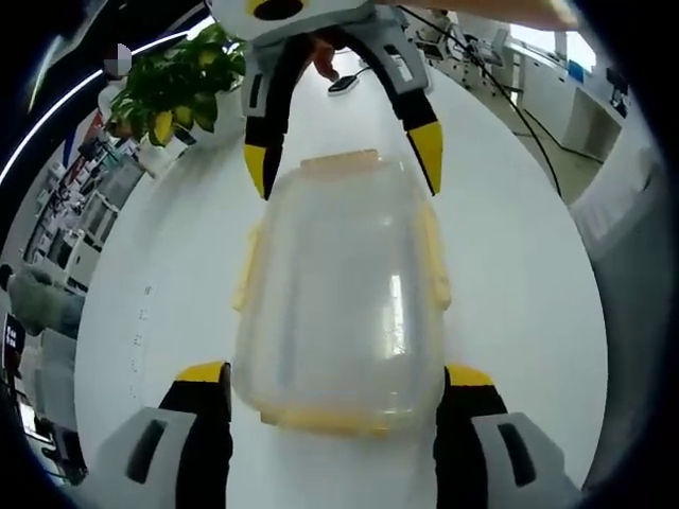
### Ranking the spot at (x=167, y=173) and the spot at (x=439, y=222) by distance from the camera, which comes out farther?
spot at (x=167, y=173)

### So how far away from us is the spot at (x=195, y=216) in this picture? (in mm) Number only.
310

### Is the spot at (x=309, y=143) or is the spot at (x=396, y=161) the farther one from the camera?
spot at (x=309, y=143)

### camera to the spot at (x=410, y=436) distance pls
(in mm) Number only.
120

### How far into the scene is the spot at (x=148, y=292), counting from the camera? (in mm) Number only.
268

